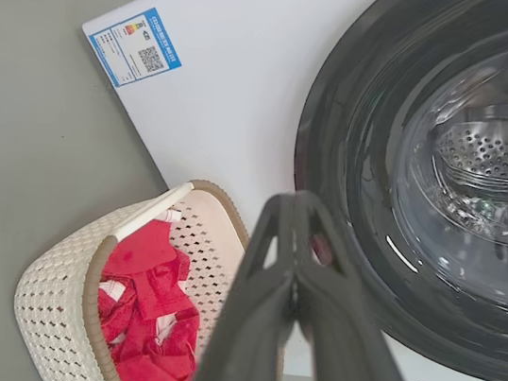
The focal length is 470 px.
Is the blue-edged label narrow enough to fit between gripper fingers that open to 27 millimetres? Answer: nope
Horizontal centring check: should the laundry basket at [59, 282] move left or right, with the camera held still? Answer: right
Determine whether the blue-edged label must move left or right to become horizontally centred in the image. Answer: right
